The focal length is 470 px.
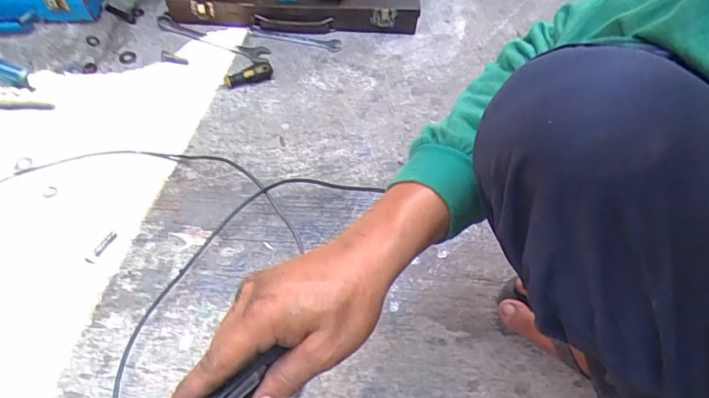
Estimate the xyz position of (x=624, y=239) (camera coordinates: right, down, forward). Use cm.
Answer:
(12.6, 1.9, 22.1)

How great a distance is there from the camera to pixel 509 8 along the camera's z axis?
0.920m

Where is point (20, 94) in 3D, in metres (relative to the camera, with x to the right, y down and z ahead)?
(-0.552, -0.172, 0.784)

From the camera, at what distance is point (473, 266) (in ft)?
2.013

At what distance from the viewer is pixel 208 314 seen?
1.896 ft

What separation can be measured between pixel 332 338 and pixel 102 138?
640 millimetres

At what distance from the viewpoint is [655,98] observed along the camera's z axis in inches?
8.58

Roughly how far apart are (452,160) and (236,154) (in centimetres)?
44.5

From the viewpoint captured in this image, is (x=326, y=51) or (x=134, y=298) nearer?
(x=134, y=298)

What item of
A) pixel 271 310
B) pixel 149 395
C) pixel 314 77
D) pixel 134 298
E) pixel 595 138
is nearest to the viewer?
pixel 595 138

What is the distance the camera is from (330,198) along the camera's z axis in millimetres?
662

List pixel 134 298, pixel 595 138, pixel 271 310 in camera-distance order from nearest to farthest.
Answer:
pixel 595 138, pixel 271 310, pixel 134 298

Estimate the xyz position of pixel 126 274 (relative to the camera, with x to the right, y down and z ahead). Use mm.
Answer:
(-293, 97, 608)

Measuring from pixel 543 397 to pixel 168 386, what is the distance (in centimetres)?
42.3

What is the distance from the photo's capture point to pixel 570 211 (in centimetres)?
22.4

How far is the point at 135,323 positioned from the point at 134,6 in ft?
2.097

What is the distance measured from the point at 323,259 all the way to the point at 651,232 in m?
0.183

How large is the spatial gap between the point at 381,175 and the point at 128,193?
36.2cm

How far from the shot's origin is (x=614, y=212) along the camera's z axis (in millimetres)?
217

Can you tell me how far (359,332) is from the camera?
30.0 centimetres

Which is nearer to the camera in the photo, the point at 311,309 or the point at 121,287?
the point at 311,309

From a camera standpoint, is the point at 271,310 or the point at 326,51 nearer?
the point at 271,310

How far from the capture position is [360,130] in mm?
734
